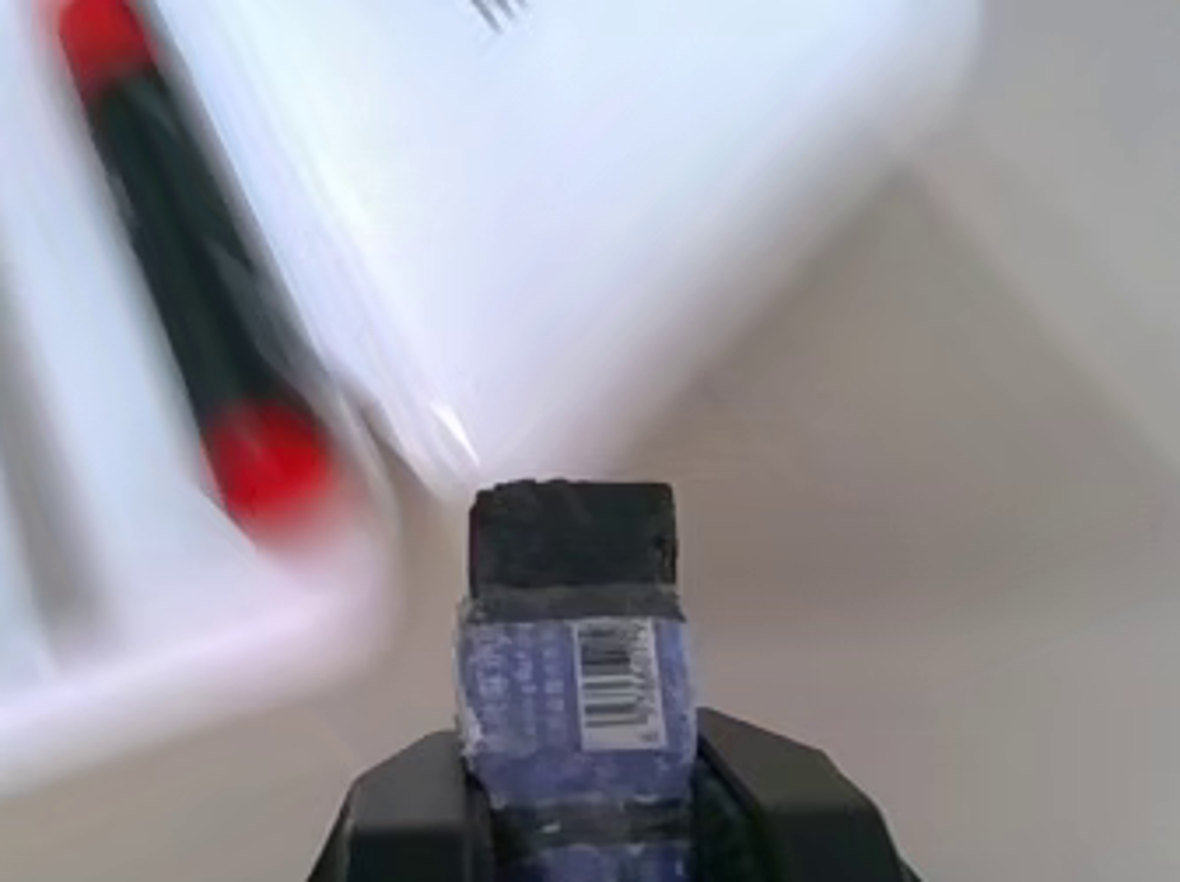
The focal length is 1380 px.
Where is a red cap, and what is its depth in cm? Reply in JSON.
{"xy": [264, 449], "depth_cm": 19.1}
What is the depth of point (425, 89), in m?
0.20
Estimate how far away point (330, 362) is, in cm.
20.4
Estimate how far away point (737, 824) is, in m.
0.08
